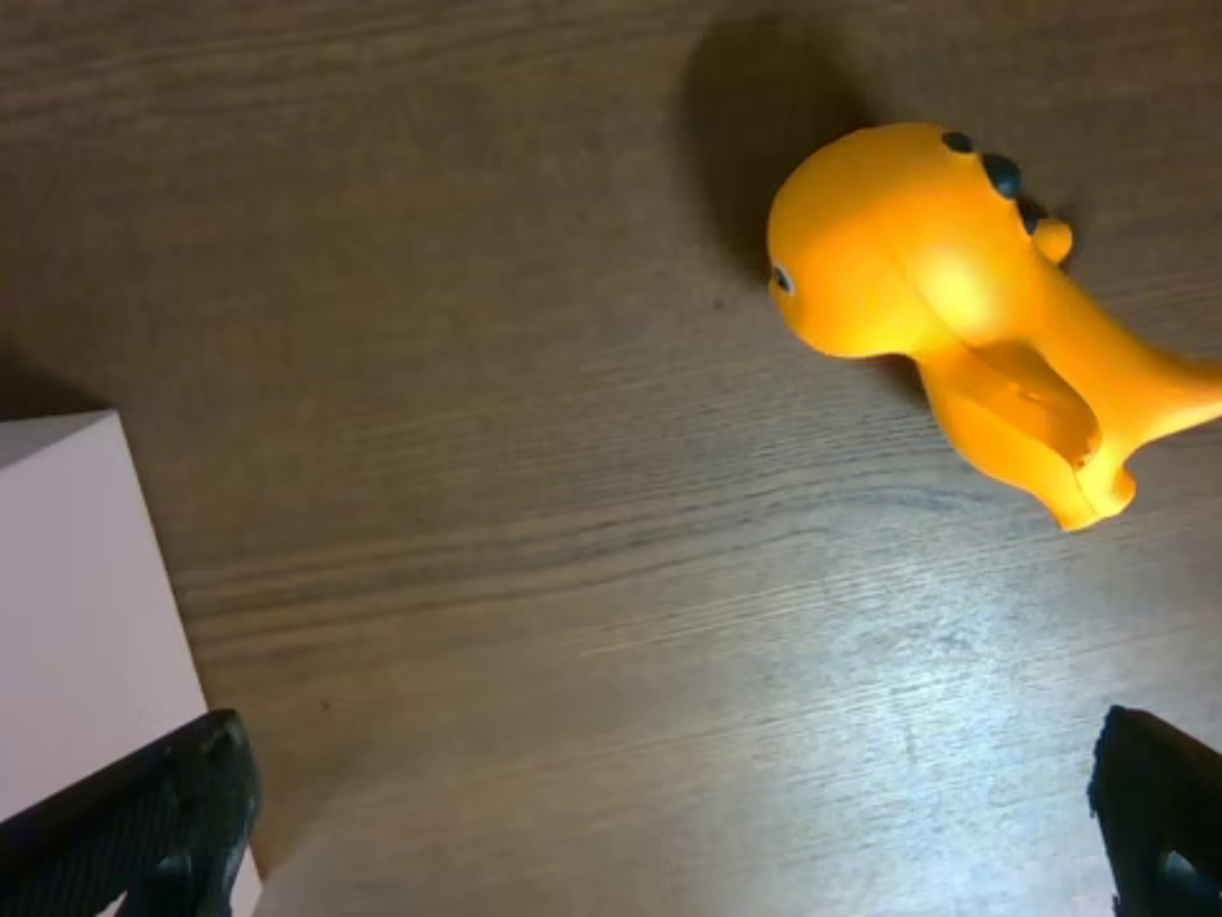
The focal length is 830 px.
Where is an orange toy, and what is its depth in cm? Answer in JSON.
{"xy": [912, 253], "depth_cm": 20.9}
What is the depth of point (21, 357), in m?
0.244
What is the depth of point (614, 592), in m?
0.295
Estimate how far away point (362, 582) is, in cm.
27.9
